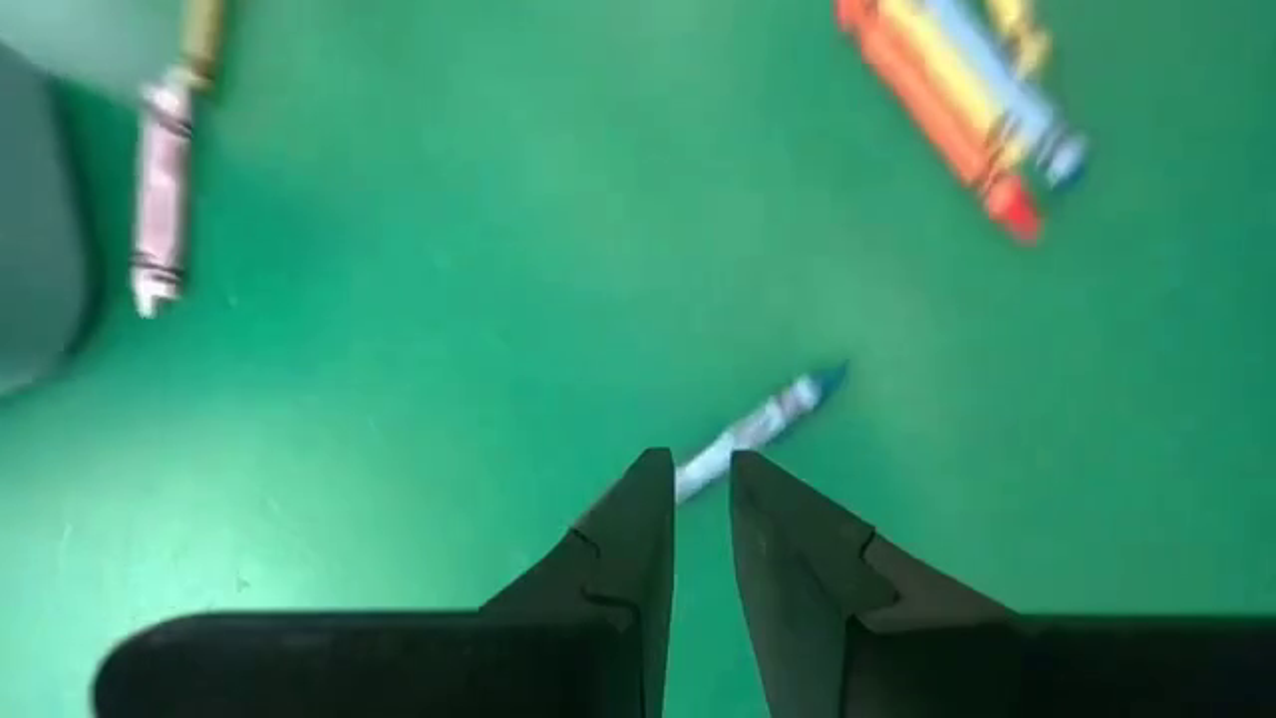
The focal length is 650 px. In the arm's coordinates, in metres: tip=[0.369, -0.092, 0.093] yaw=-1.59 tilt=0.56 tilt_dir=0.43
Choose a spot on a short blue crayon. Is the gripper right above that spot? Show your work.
Short blue crayon: at (758, 423)
Going straight down, the gripper lands at: (758, 470)
Gap right in the image: about 0.001 m
Gap up in the image: about 0.014 m
Image right, in the arm's axes = (cos(yaw), sin(yaw)) = (cos(-1.59), sin(-1.59)) = (-0.019, -1.000)
Image up, in the arm's axes = (-sin(yaw), cos(yaw)) = (1.000, -0.019)
Move = gap right * image right + gap up * image up = 0.001 * (-0.019, -1.000) + 0.014 * (1.000, -0.019) = (0.014, -0.001) m
New position = tip + move = (0.369, -0.092) + (0.014, -0.001) = (0.383, -0.093) m
Length of the move = sqrt(0.014^2 + (-0.001)^2) = 0.014 m
Lined up (within 0.02 m)? 0.014 < 0.02, so yes
